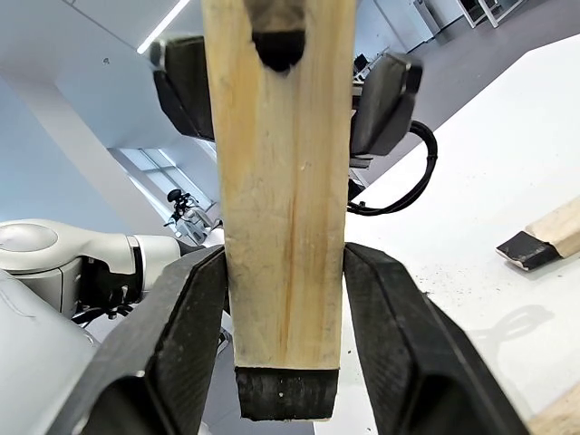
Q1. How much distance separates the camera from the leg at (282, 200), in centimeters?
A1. 8.8

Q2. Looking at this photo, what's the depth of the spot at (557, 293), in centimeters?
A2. 21.3

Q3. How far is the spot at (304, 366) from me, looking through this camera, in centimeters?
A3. 10.5

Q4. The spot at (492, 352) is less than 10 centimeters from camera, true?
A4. no

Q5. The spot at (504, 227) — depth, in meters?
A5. 0.301

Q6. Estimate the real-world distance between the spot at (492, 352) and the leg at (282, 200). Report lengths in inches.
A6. 9.2

